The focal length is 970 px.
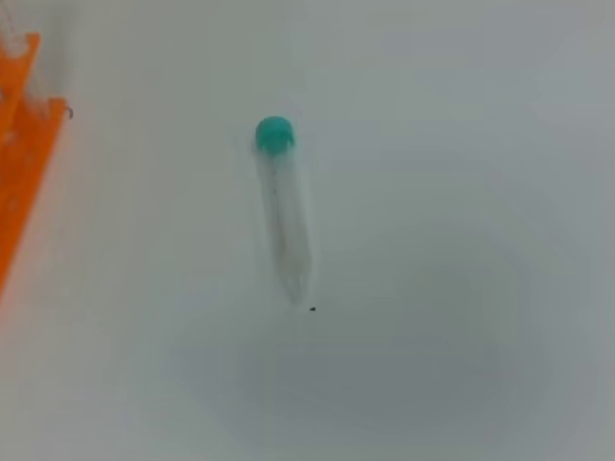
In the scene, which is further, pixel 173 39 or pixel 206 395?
pixel 173 39

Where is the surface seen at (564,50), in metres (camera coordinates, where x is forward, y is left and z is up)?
(0.581, -0.149, 0.105)

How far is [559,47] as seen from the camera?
584 mm

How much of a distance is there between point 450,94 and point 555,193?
9.6cm

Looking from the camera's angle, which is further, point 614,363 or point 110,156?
point 110,156

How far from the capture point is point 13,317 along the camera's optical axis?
481 millimetres

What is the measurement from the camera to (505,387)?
16.82 inches

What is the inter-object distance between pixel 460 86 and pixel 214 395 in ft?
0.796

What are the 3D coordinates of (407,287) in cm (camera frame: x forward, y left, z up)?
(47.0, -4.8, -2.7)

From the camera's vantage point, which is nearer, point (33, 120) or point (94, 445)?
point (94, 445)

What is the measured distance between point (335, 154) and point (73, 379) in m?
0.190

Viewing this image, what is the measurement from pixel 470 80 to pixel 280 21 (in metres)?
0.134

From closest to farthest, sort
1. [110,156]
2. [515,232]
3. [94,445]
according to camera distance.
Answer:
1. [94,445]
2. [515,232]
3. [110,156]

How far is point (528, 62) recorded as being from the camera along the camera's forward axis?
1.895 ft

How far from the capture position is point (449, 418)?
16.49 inches

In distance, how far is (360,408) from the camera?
42.6 cm

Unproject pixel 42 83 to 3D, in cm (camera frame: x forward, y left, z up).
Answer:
(57.2, 15.5, 8.6)

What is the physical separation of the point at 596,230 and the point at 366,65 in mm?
180

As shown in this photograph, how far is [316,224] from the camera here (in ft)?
1.657

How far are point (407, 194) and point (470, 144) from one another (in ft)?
0.165

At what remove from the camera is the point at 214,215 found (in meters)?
0.516

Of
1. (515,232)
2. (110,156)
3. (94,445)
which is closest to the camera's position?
(94,445)

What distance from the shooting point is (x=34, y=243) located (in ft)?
1.688
